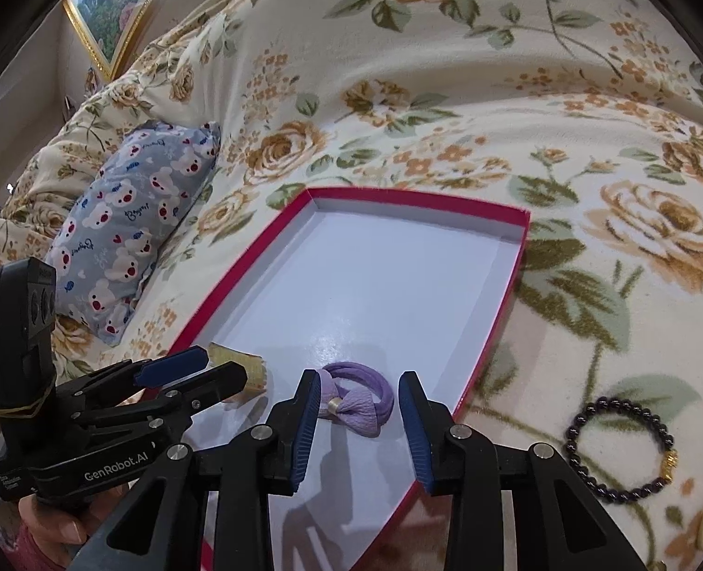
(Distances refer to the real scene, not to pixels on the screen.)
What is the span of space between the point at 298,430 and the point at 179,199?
647 mm

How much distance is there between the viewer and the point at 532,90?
0.263m

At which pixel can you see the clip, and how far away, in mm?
[254, 371], 177 mm

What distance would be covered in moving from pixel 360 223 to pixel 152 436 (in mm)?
221

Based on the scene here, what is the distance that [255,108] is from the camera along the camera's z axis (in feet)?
1.474

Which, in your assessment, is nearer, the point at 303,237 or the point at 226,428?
the point at 226,428

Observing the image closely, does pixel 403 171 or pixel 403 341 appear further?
pixel 403 171

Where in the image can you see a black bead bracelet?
(624, 450)

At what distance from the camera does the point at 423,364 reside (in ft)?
0.493

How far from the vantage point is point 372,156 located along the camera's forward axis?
352 millimetres

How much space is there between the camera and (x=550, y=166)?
0.658 feet

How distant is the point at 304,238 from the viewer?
0.270 meters

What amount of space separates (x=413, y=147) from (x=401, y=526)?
36.3 centimetres

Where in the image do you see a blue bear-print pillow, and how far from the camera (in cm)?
[126, 227], 43.7 cm

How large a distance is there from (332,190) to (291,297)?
0.110m

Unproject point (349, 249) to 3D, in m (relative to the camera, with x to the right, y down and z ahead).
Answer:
(-0.001, -0.029, 0.234)

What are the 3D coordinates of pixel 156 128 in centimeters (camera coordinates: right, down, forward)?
(-51.1, -42.4, 53.9)

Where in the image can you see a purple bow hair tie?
(357, 399)

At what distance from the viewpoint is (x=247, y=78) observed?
422 mm

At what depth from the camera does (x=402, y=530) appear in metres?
0.095

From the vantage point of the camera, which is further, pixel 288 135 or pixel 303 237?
pixel 288 135
